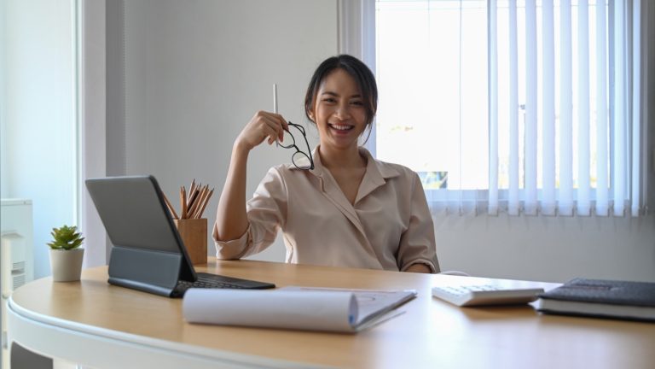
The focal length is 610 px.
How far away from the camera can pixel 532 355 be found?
704mm

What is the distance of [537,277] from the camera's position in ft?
9.51

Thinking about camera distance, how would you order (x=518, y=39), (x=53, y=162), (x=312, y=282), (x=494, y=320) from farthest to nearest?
(x=518, y=39) → (x=53, y=162) → (x=312, y=282) → (x=494, y=320)

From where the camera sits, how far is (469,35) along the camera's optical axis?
2.93 metres

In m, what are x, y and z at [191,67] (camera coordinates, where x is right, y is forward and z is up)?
(-0.69, 3.09, 0.59)

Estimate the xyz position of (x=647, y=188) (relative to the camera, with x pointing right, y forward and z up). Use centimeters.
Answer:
(147, 280, -2)

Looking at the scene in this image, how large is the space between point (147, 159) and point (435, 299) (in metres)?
2.31

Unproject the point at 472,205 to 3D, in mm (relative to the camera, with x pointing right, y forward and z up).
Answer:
(691, 2900, -99)

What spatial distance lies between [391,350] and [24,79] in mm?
2007

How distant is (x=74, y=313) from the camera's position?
0.94m

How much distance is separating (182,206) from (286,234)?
0.36 m

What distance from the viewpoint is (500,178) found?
2.91m

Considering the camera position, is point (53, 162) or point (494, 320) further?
point (53, 162)

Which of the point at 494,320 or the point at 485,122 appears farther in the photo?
the point at 485,122

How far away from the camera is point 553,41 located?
2863 millimetres

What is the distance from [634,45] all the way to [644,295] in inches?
90.7

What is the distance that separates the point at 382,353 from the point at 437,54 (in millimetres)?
2440

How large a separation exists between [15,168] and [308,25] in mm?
1507

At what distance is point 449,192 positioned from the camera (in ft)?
9.63

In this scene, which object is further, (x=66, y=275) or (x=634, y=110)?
(x=634, y=110)

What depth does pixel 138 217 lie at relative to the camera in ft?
3.73

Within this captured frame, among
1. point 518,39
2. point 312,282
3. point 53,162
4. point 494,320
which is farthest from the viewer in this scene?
point 518,39

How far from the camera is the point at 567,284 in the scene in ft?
3.37
